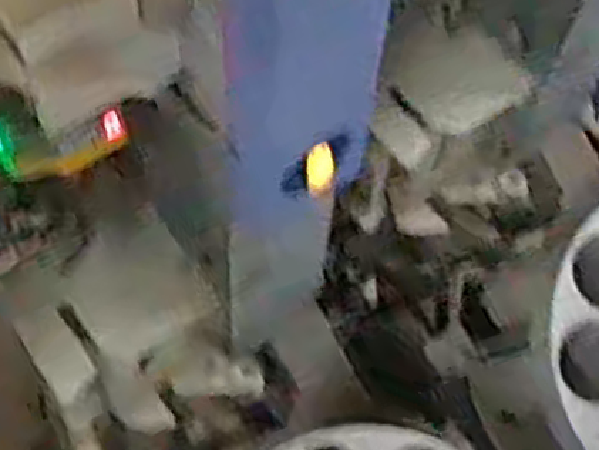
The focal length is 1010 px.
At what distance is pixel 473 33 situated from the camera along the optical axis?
0.798 m

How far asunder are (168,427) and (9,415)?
5.12 inches

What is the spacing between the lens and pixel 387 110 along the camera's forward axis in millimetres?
817

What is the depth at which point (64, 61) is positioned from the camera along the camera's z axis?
50.6 centimetres

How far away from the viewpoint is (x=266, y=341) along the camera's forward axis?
0.849 meters

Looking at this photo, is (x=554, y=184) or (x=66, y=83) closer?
(x=66, y=83)

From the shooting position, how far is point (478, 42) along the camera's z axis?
0.801 metres

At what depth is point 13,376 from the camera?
2.616ft

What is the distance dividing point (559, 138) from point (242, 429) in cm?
39.9

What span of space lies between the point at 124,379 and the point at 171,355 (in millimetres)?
47

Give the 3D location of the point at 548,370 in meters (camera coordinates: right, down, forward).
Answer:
(0.165, 0.097, 0.702)

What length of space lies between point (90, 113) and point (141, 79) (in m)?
0.033

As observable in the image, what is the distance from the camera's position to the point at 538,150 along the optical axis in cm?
96.8

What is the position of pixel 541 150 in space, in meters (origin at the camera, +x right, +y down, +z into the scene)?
(0.225, -0.071, 0.969)

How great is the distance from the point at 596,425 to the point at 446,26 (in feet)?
1.013

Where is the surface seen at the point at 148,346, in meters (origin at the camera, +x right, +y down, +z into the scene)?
(-0.128, 0.102, 0.856)

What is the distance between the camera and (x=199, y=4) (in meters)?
0.453

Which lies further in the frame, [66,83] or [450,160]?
[450,160]

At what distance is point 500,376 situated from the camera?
828 mm

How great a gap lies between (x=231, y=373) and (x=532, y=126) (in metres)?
0.367
